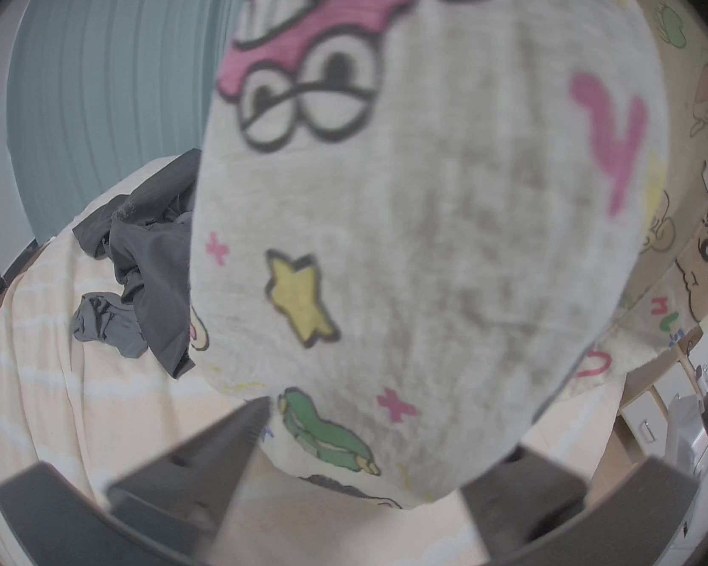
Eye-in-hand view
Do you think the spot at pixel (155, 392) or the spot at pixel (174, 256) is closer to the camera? The spot at pixel (155, 392)
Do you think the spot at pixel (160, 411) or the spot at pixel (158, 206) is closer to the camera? The spot at pixel (160, 411)
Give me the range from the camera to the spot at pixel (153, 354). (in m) 0.145 m
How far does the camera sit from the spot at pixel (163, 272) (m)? 0.133 m
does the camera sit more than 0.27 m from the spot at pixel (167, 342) No
